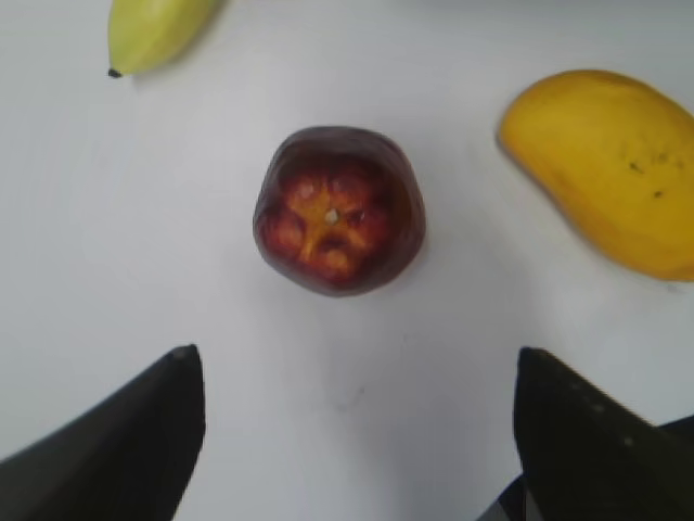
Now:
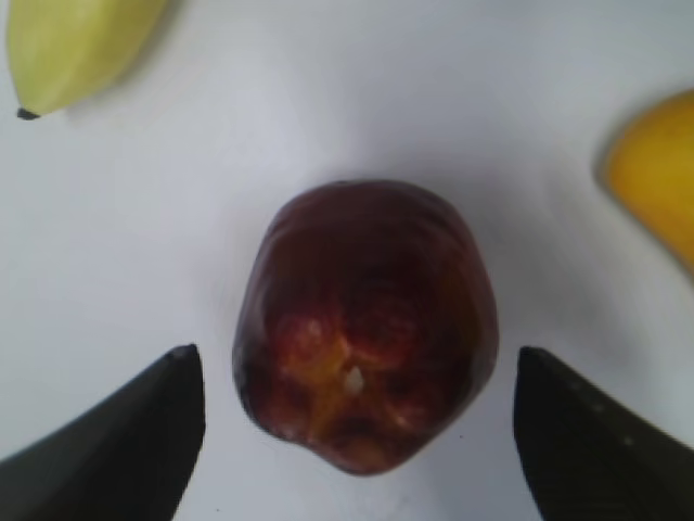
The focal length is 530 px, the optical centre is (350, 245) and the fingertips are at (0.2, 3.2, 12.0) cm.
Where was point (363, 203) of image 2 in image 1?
[334, 130]
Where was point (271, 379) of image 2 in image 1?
[282, 213]
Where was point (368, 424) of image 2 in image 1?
[340, 243]
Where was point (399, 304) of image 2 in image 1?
[361, 173]
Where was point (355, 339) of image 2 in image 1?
[333, 192]
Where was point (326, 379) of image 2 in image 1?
[315, 216]
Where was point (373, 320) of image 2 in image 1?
[344, 180]
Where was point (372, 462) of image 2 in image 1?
[342, 267]
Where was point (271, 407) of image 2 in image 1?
[281, 228]
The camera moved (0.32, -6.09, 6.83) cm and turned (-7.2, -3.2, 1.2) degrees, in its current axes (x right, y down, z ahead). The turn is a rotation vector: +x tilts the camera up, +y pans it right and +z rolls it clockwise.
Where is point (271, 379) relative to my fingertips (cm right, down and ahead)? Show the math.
Same point in image 1: (282, 213)
Lens distortion: small
Corrected for the turn = (282, 213) rotated by (7.2, 3.2, -1.2) degrees = (310, 147)
Disparity in y = 147 - 379 = -232 px
Pixels from centre = 147 - 245 = -98 px
Depth = (focal length * move down - pixels from centre * move ahead) / disparity = (530 * (-6.09) - (-98) * 6.83) / (-232) = (-3227.7 - (-669.34)) / (-232) = -2558.36 / (-232) = 11.0 cm
Right of the camera = (x - centre x) * depth / focal length = (271 - 350) * 11.0 / 530 = -1.6 cm
Down from the camera = (y - centre y) * depth / focal length = (379 - 245) * 11.0 / 530 = 2.8 cm
From the fingertips = (right, down, depth) - fingertips = (-1.6, 2.8, 11.0) - (0.2, 3.2, 12.0) = (-1.8, -0.4, -1.0) cm
Would the fingertips close on that exact spot? yes
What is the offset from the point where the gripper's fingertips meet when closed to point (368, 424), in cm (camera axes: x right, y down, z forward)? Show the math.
Same point in image 1: (340, 243)
Lens distortion: small
Corrected for the turn = (340, 243) rotated by (7.2, 3.2, -1.2) degrees = (369, 176)
Disparity in y = 176 - 424 = -248 px
Pixels from centre = 176 - 245 = -69 px
Depth = (focal length * move down - pixels from centre * move ahead) / disparity = (530 * (-6.09) - (-69) * 6.83) / (-248) = (-3227.7 - (-471.27)) / (-248) = -2756.43 / (-248) = 11.1 cm
Right of the camera = (x - centre x) * depth / focal length = (368 - 350) * 11.1 / 530 = 0.4 cm
Down from the camera = (y - centre y) * depth / focal length = (424 - 245) * 11.1 / 530 = 3.7 cm
From the fingertips = (right, down, depth) - fingertips = (0.4, 3.7, 11.1) - (0.2, 3.2, 12.0) = (0.2, 0.5, -0.9) cm
Would the fingertips close on that exact spot? yes
